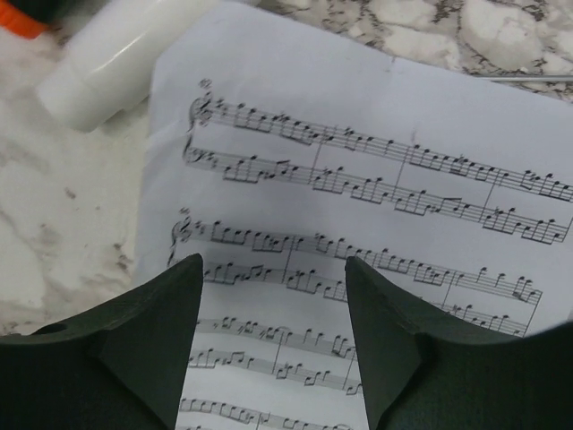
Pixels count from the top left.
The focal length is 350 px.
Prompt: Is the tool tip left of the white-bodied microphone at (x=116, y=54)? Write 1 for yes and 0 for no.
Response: 0

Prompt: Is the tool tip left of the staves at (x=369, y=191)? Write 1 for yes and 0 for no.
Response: 1

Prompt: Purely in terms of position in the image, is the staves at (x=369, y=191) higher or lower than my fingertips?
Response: higher

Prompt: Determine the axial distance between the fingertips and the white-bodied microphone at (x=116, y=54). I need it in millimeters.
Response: 44

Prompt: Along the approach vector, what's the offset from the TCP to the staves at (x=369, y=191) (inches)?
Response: 1.3

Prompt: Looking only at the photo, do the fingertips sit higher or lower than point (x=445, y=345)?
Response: higher

